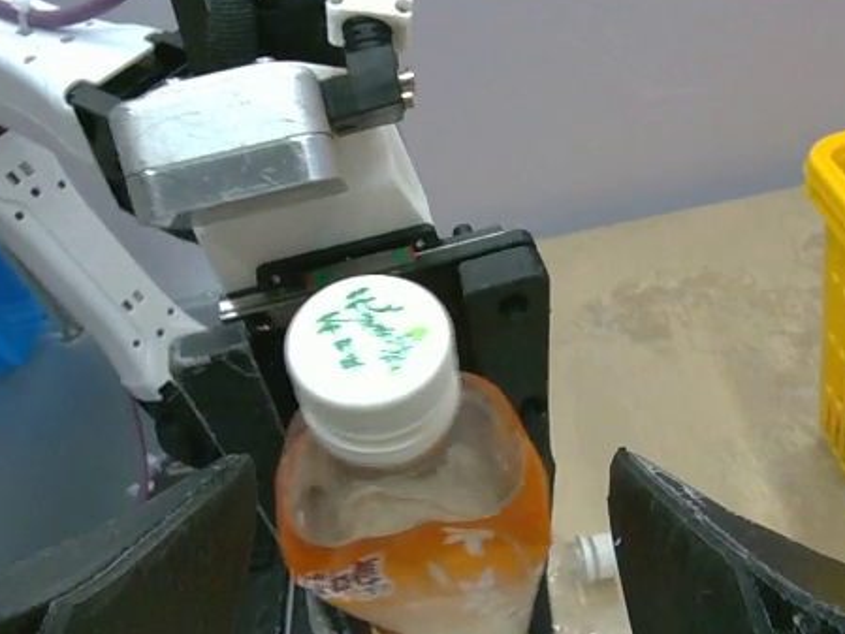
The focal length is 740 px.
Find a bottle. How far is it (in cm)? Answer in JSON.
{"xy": [411, 482], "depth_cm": 15.6}
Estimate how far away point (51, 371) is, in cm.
83.2
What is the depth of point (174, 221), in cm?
15.2
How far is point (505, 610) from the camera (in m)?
0.188
